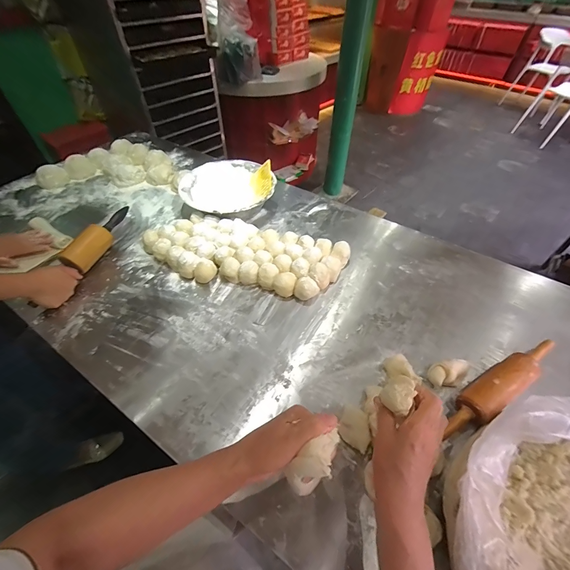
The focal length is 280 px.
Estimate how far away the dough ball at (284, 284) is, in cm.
66.5
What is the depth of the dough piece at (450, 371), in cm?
54.0
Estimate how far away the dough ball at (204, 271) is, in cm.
69.4
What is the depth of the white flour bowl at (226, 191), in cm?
86.5
